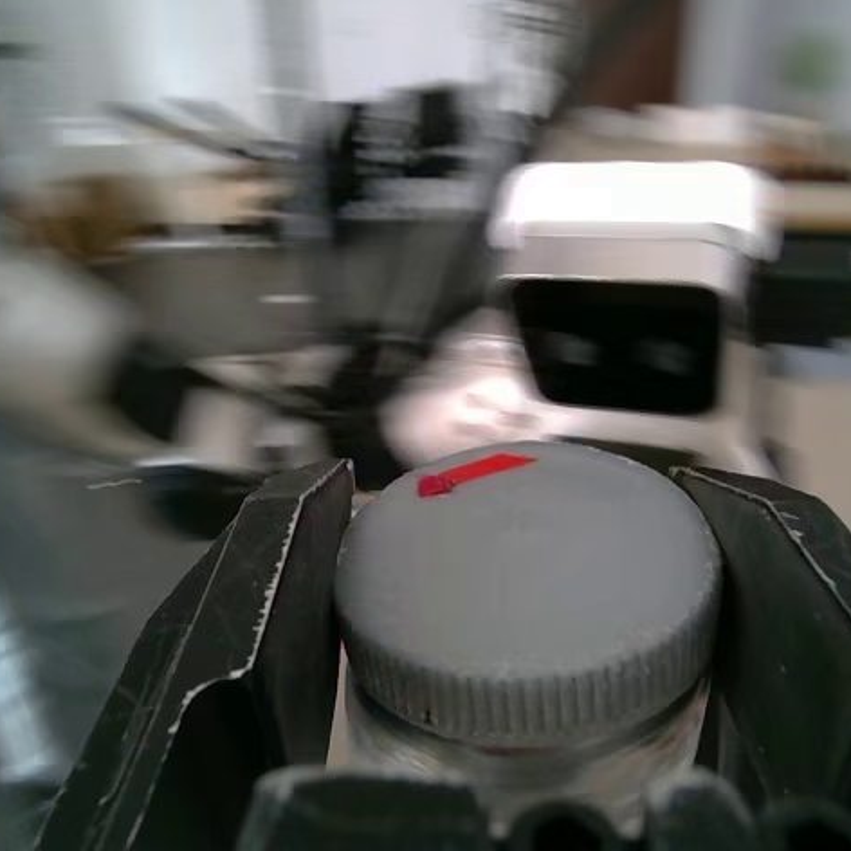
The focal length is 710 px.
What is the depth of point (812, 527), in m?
0.07
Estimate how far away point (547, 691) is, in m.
0.07
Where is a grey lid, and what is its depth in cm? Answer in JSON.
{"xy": [520, 588], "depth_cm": 7.8}
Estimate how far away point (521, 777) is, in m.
0.07
